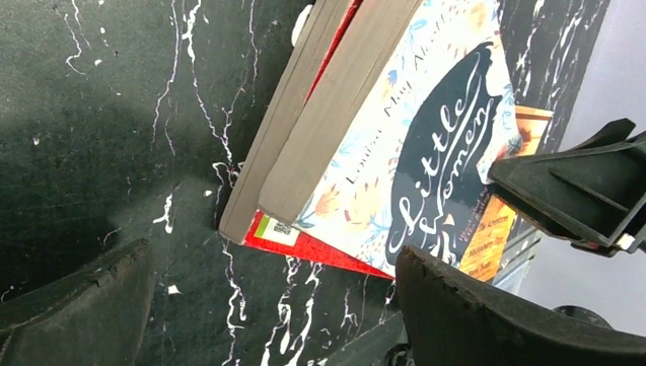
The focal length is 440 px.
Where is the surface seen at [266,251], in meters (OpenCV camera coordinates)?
(-0.028, 0.034, 0.214)

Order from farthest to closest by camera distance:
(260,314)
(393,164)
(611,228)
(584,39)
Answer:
1. (584,39)
2. (611,228)
3. (260,314)
4. (393,164)

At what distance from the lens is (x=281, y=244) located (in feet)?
0.64

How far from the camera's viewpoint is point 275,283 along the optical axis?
0.747 ft

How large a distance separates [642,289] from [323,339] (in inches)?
21.29

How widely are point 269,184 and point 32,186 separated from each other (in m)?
0.08

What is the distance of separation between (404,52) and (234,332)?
0.495 ft

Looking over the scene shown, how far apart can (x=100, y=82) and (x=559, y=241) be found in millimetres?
702

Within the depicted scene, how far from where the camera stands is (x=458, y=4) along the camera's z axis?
18.2 cm

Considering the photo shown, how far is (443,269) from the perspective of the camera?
11.9 cm

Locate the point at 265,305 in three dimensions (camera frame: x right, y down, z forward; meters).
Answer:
(-0.031, 0.065, 0.227)

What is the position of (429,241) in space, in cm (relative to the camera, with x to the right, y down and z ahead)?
(6.2, 3.5, 26.3)

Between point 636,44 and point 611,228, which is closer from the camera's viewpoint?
point 611,228

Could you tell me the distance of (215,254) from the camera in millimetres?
188

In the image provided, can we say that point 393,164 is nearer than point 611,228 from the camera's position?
Yes

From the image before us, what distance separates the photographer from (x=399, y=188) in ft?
0.69

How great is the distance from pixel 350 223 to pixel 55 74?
12.1 cm

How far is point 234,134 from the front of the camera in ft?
0.58

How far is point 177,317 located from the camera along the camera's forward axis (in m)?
0.18

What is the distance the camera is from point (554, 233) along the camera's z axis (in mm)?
334

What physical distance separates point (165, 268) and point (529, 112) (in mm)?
343

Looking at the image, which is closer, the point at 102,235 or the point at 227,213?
the point at 102,235

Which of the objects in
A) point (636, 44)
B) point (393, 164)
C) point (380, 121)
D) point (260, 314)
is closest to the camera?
point (380, 121)
